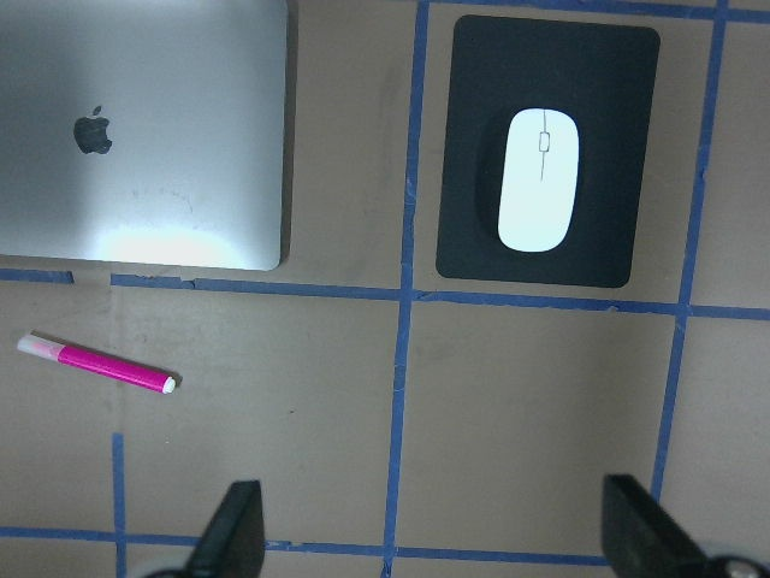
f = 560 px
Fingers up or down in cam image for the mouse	Up
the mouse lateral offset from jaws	106 millimetres to the right
